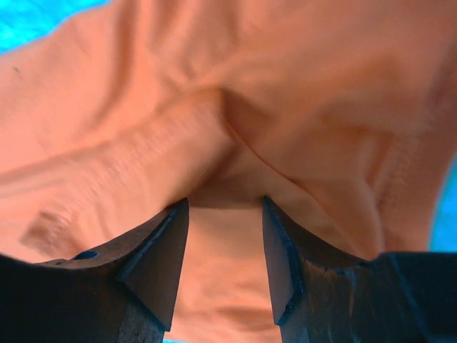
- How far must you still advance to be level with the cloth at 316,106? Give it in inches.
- 0.7in
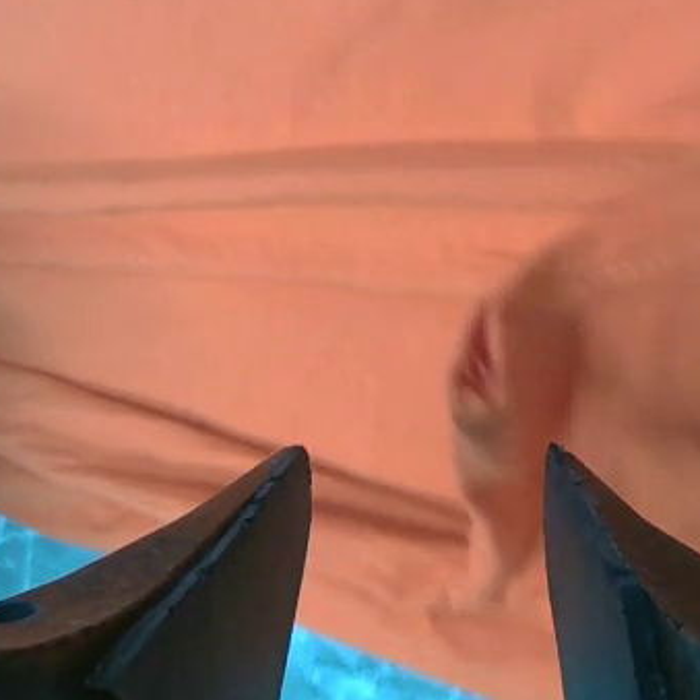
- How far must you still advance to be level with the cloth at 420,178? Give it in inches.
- 3.3in
